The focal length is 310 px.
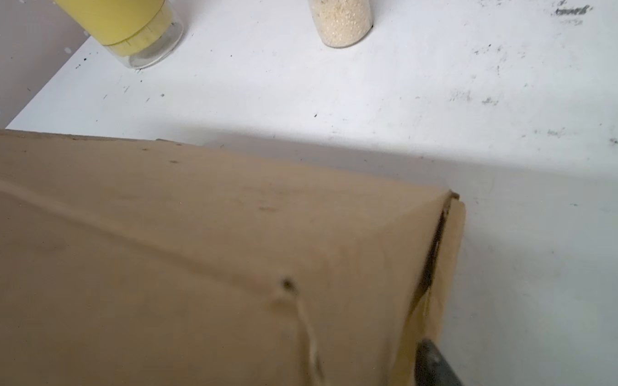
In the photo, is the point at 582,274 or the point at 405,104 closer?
the point at 582,274

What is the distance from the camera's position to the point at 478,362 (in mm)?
164

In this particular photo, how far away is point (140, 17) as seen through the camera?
16.83 inches

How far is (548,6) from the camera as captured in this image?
246mm

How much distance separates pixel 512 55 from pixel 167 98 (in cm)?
39.6

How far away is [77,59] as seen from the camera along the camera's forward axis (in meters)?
0.602

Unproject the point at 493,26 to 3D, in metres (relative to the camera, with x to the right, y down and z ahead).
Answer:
(0.172, -0.145, 0.261)

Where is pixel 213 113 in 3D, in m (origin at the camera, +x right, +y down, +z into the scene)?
(-0.107, -0.086, 0.366)

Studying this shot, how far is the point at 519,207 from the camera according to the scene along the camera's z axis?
188mm

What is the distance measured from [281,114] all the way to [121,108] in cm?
26.6

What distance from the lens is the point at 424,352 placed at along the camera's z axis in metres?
0.085

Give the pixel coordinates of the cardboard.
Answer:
(148, 288)

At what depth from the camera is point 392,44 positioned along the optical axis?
30.2 centimetres

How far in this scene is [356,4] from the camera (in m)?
0.295

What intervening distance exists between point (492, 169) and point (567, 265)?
72mm

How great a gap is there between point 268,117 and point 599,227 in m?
0.283

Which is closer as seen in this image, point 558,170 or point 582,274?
point 582,274

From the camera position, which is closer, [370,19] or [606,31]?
[606,31]
